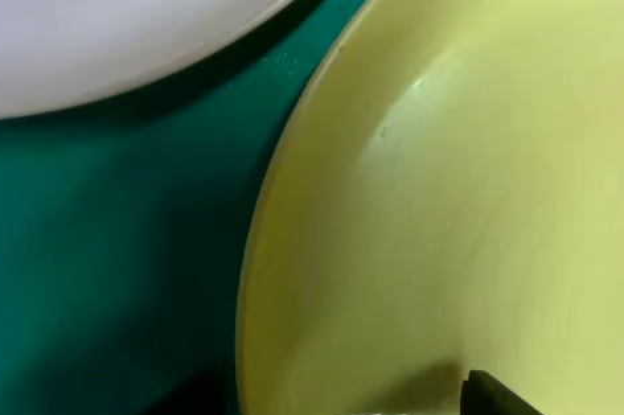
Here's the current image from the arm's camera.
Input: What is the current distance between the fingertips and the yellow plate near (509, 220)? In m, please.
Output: 0.053m
